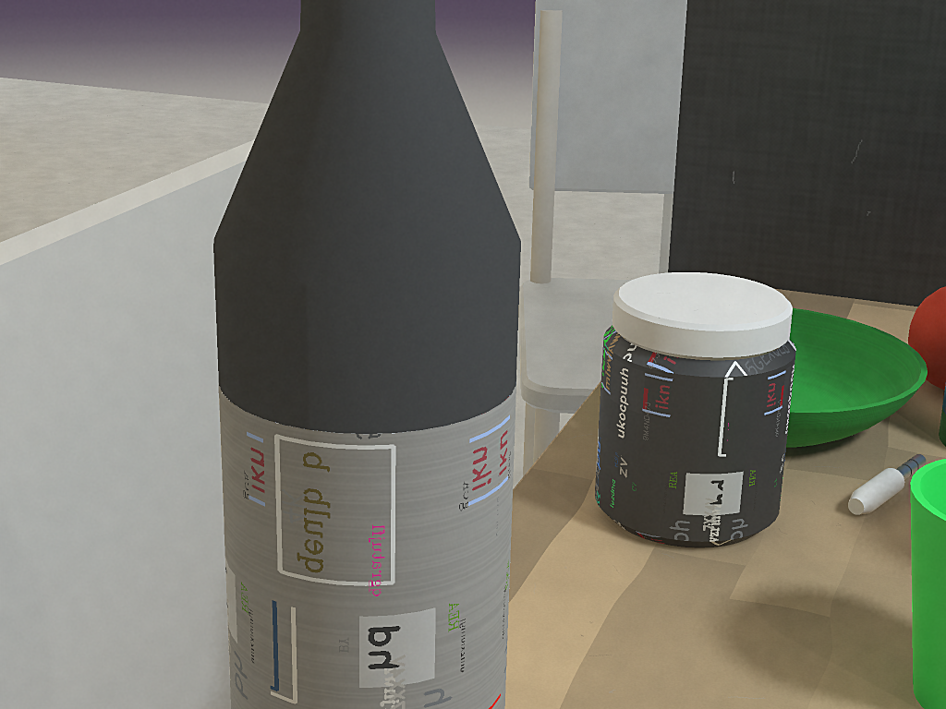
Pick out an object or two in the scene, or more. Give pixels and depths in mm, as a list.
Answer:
- jar (695, 408): 592 mm

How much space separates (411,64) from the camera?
1.120 ft

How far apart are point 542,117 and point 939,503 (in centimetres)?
146.1

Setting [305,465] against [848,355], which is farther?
[848,355]

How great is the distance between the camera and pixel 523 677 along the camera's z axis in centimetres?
52.6

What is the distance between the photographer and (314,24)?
34.2 centimetres

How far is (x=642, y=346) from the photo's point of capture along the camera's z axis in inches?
23.60

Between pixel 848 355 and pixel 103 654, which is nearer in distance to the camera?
pixel 103 654

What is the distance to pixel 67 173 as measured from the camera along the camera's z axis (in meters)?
4.442

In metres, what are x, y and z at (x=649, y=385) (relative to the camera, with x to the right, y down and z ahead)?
(0.071, 0.012, 0.597)

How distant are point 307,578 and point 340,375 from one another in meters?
0.055

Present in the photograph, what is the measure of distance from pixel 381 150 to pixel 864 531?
375 mm

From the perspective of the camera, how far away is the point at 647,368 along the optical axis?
0.596 meters

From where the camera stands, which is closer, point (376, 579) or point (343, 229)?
point (343, 229)

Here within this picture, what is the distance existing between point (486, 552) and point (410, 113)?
0.369ft

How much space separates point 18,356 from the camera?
616 mm

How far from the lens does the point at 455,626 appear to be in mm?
375

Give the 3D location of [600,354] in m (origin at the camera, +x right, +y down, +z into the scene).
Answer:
(0.149, 0.001, 1.757)
